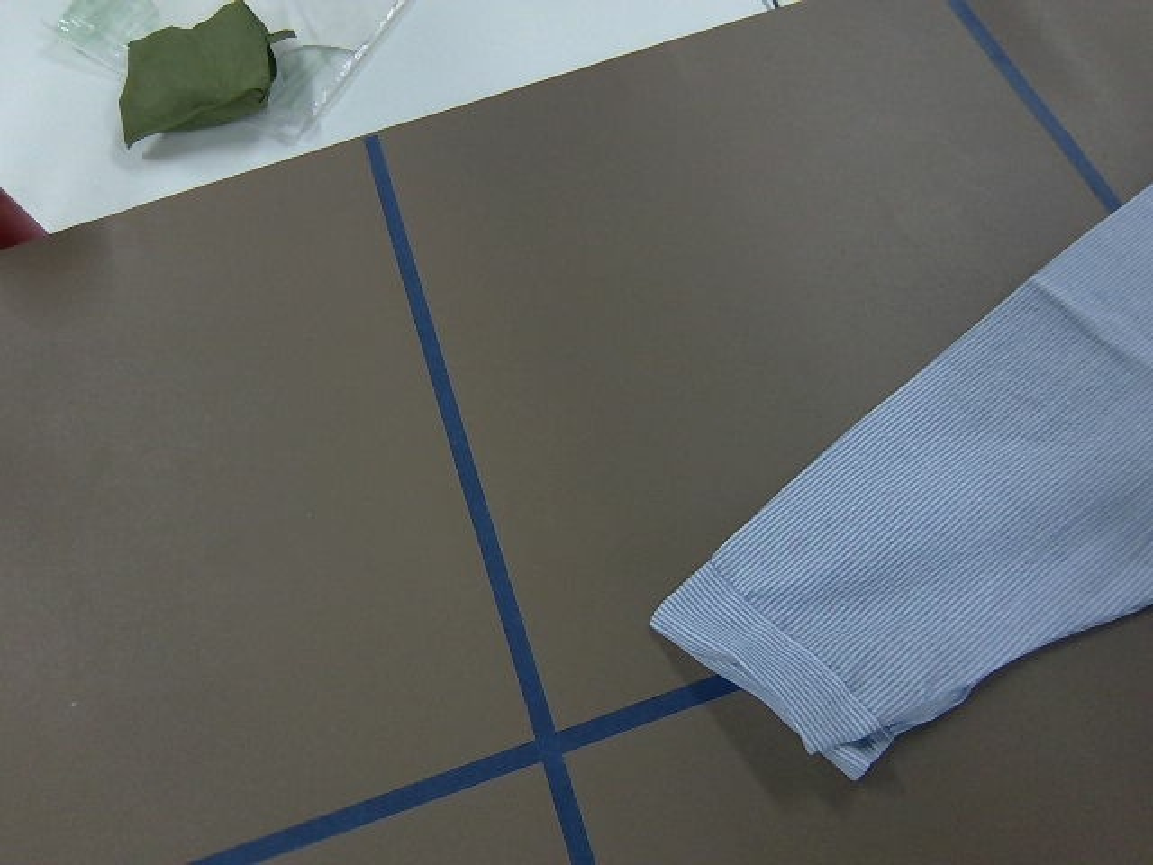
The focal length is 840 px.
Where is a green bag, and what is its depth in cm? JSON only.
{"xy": [202, 76], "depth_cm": 67.3}
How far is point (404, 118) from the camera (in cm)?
69.1
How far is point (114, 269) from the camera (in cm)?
52.3
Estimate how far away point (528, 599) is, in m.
0.419
